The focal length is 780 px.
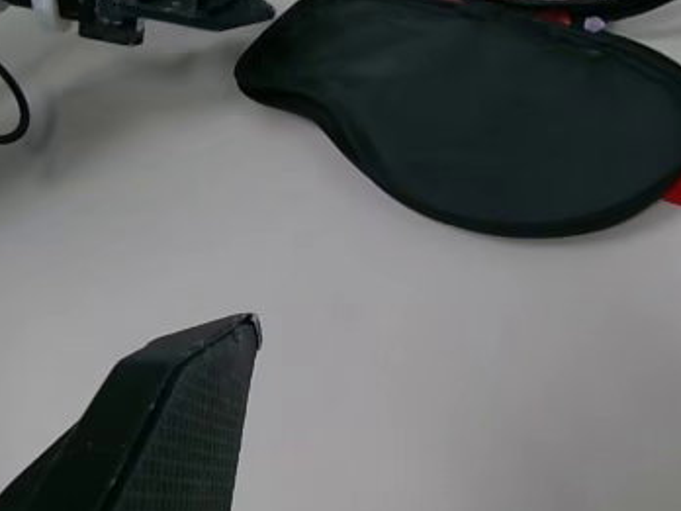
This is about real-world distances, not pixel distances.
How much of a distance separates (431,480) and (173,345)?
18.9 centimetres

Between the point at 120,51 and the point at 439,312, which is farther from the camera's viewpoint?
the point at 120,51

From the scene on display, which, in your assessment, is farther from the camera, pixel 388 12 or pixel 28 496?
pixel 388 12

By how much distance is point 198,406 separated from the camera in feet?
0.270

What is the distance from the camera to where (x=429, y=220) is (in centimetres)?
35.6

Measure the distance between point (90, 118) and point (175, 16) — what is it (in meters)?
0.078

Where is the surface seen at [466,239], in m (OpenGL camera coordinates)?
(0.057, 0.007, -0.342)

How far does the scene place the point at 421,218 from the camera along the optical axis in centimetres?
35.8

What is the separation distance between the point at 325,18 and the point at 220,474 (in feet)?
1.429

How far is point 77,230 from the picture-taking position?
1.281 ft

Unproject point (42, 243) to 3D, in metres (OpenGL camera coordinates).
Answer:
(-0.142, 0.005, -0.387)

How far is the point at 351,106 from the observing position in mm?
415

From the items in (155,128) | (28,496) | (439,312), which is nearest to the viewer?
(28,496)

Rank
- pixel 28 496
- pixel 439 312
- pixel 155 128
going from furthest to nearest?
1. pixel 155 128
2. pixel 439 312
3. pixel 28 496

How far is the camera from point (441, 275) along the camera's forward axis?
1.078ft

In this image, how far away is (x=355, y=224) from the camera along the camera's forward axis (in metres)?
0.362

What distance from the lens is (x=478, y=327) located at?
304mm

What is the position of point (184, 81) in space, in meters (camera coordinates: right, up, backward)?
(-0.091, 0.104, -0.474)

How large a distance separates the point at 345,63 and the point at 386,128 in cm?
6.9

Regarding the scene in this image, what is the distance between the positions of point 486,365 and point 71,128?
0.942ft

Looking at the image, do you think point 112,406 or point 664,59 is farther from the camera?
point 664,59

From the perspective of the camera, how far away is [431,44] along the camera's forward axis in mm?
447

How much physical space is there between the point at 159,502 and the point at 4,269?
337 mm
